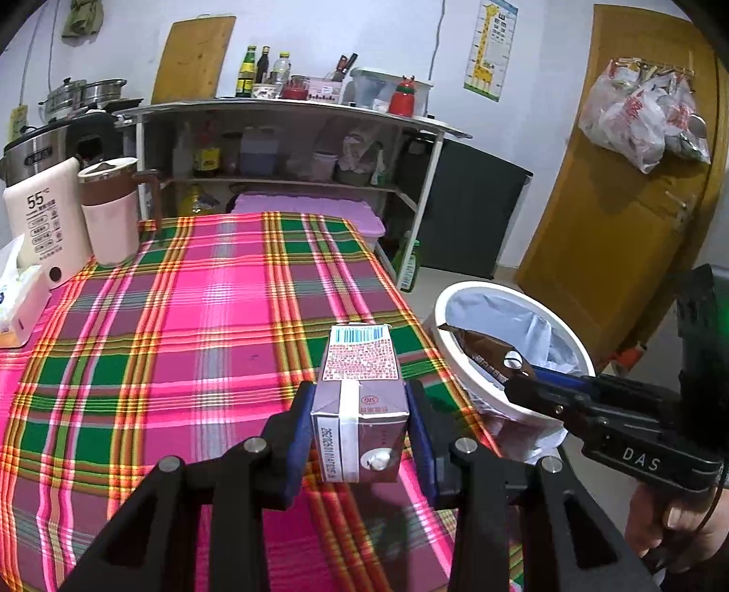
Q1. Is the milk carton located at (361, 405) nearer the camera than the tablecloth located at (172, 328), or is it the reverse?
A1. The milk carton

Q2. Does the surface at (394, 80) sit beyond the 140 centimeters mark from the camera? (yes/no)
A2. No

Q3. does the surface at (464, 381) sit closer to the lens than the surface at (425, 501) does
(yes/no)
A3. No

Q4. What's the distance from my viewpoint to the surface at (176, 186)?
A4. ~105.3 centimeters

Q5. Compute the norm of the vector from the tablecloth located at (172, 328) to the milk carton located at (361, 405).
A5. ~22.6 centimeters

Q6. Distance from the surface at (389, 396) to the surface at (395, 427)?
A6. ~1.2 centimeters

